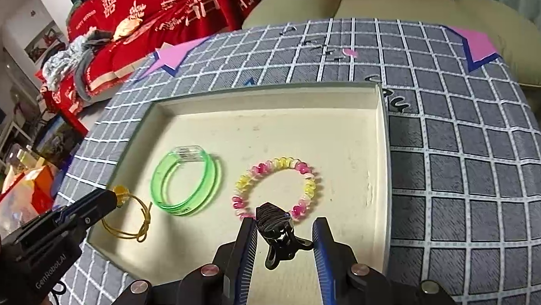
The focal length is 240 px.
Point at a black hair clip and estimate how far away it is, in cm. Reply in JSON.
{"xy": [275, 225], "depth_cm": 11.2}
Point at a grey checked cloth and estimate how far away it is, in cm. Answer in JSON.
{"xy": [477, 220], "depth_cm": 14.7}
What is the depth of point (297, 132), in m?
0.236
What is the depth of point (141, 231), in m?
0.210
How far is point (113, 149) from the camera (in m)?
0.325
